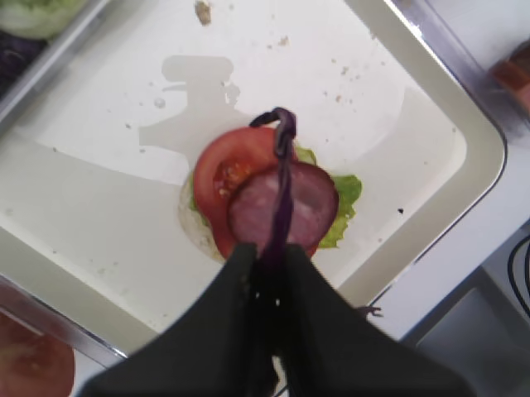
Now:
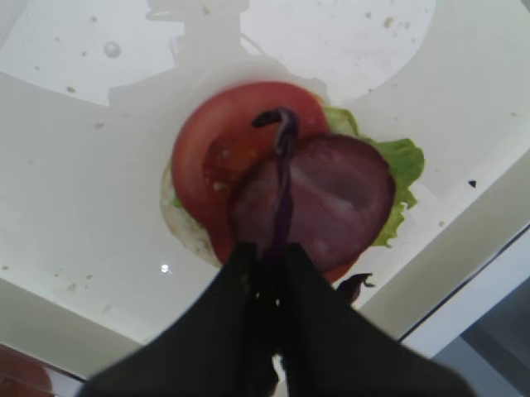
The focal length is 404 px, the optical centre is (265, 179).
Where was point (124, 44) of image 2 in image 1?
[168, 98]
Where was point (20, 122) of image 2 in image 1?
[89, 144]
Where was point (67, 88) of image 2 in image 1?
[125, 125]
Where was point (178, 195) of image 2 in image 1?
[194, 196]
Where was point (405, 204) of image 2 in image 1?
[348, 216]
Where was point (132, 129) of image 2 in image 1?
[164, 154]
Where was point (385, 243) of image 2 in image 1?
[335, 245]
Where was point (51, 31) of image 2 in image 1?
[122, 86]
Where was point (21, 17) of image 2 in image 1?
[104, 76]
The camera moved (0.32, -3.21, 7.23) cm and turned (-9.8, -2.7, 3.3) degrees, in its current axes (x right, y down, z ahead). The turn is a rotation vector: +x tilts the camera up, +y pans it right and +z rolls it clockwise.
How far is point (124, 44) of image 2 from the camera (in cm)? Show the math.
In image 1: (168, 98)
Lens distortion: small
Without the rotation = (168, 98) rotated by (9.8, 2.7, -3.3) degrees = (177, 30)
Parallax in x = 177 − 124 = 53 px
Pixels from centre = 177 − 265 = -88 px
Depth = (focal length × move right − pixels from centre × move ahead) / parallax = (404 × 0.32 − (-88) × 7.23) / 53 = (129.28 − (-636.24)) / 53 = 765.52 / 53 = 14.4 cm
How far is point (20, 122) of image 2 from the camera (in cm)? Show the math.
In image 1: (89, 144)
Lens distortion: small
Without the rotation = (89, 144) rotated by (9.8, 2.7, -3.3) degrees = (103, 84)
Parallax in x = 103 − 20 = 83 px
Pixels from centre = 103 − 265 = -162 px
Depth = (focal length × move right − pixels from centre × move ahead) / parallax = (404 × 0.32 − (-162) × 7.23) / 83 = (129.28 − (-1171.26)) / 83 = 1300.54 / 83 = 15.7 cm
